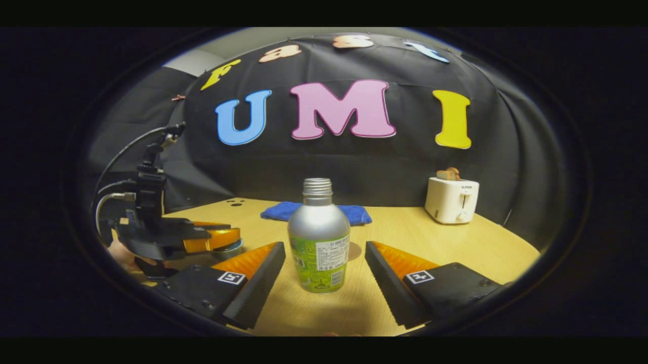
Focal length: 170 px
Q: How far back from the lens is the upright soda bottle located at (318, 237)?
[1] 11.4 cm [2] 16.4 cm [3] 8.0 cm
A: 2
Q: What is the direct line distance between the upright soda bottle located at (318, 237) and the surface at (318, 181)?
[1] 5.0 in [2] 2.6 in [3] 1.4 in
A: 2
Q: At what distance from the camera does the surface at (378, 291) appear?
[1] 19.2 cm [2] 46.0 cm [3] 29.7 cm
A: 1
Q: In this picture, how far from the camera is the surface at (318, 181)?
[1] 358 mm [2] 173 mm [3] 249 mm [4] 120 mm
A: 2
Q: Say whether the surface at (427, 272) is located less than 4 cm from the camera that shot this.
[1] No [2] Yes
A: 1
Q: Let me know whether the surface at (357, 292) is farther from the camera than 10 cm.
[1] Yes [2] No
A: 1
